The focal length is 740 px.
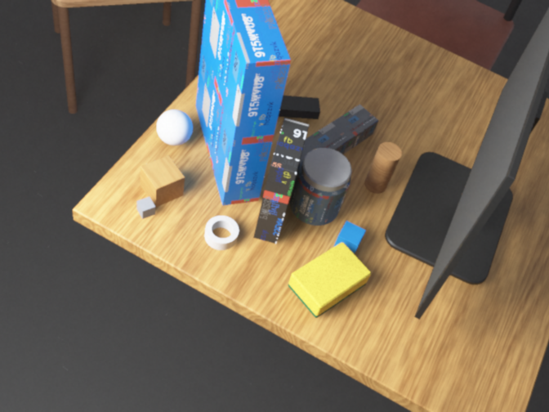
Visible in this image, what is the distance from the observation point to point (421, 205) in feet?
3.88

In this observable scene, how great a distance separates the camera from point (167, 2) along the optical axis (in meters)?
2.61

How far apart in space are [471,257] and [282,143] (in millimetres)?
368

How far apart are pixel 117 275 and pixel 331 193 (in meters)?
1.15

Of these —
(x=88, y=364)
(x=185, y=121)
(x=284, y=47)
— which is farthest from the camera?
(x=88, y=364)

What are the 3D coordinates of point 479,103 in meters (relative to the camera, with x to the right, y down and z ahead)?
(0.379, -0.190, 1.358)

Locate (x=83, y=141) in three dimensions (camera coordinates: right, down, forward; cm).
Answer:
(-60.0, -20.4, 232.9)

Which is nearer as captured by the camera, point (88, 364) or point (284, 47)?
point (284, 47)

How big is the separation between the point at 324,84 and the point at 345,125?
134 millimetres

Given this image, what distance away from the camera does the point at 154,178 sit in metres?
1.09

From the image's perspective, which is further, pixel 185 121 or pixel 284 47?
pixel 185 121

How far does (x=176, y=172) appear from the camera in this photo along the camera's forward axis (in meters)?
1.10

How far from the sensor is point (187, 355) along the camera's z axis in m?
1.97

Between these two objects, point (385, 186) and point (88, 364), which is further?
point (88, 364)

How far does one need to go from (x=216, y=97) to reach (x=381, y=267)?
1.165 ft

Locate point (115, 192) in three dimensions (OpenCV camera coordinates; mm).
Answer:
(-240, -20, 1119)

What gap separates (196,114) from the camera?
1235 millimetres

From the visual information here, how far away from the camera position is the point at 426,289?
98.4cm

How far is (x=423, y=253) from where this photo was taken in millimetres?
1128

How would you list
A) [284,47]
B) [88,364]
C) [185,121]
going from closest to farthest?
[284,47], [185,121], [88,364]

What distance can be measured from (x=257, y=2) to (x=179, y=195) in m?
0.32

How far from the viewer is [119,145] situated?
2340mm

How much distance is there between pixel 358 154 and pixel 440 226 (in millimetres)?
188
